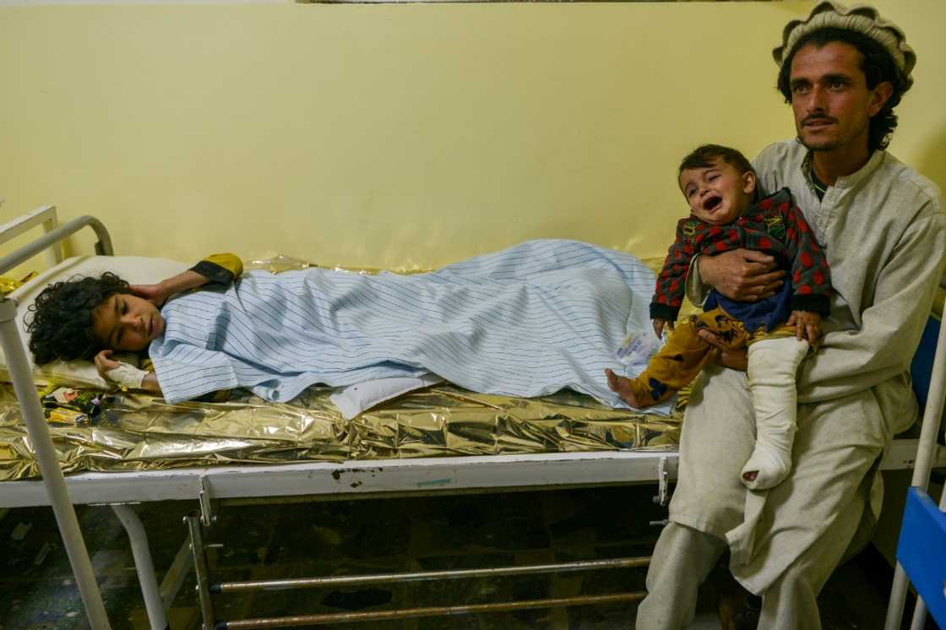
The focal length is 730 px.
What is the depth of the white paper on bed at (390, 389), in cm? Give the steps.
Edge pixels: (341, 415), (436, 376)
Real span ~ 25.2 cm
Apparent span = sqrt((436 - 341)**2 + (415 - 376)**2) = 103 px
Distance = focal length * real span / apparent span = 730 * 25.2 / 103 = 178.6 cm
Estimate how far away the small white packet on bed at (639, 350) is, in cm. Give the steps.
Edge pixels: (652, 331), (622, 372)
Real span ~ 13.5 cm
Apparent span = sqrt((652 - 622)**2 + (372 - 331)**2) = 51 px
Distance = focal length * real span / apparent span = 730 * 13.5 / 51 = 193.2 cm
